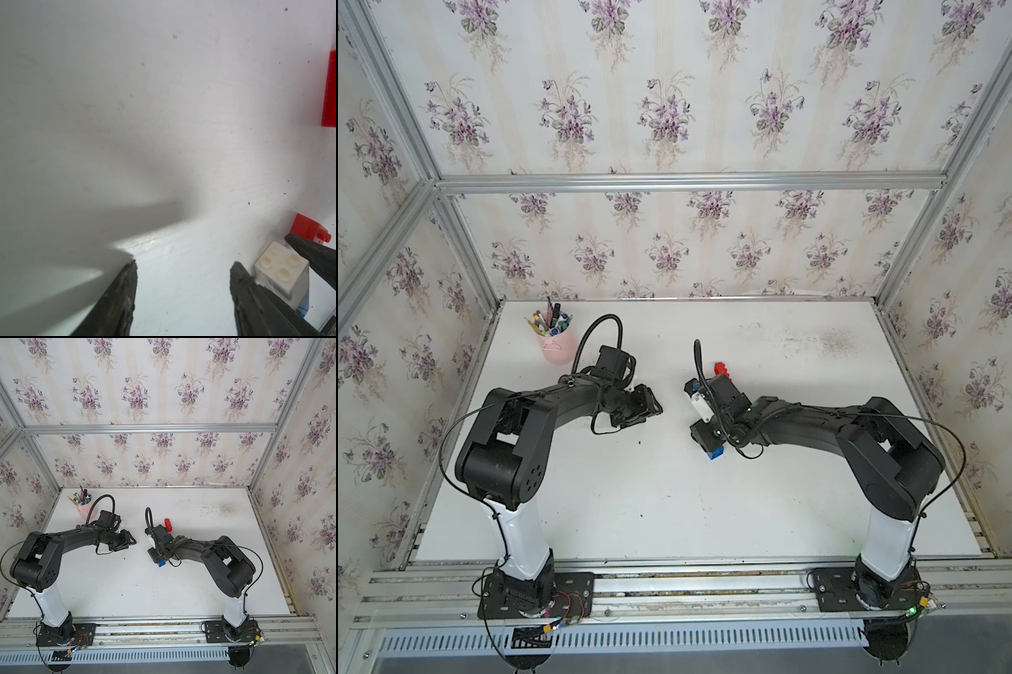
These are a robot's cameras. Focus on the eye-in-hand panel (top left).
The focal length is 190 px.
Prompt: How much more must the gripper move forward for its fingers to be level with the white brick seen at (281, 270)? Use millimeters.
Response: 43

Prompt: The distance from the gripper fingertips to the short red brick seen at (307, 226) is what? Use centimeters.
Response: 16.4

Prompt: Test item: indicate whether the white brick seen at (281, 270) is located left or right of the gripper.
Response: right

